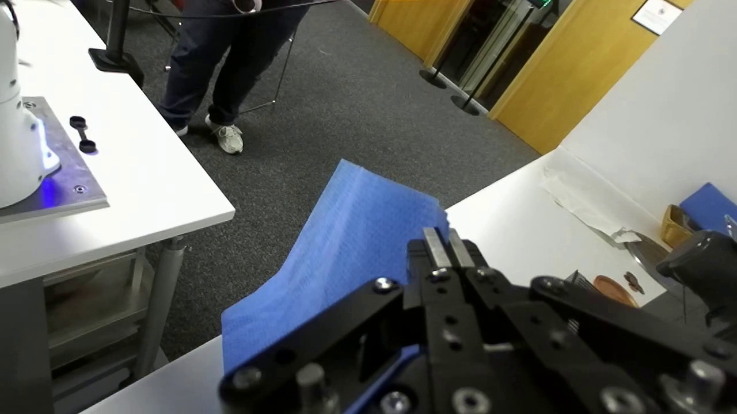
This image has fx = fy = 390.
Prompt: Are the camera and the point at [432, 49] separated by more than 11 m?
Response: nope

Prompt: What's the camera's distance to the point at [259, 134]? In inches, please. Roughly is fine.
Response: 86 in

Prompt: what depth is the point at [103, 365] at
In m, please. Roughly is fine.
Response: 1.01 m

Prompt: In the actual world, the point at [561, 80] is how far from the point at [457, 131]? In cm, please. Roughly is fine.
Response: 122 cm

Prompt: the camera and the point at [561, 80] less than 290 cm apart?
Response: nope

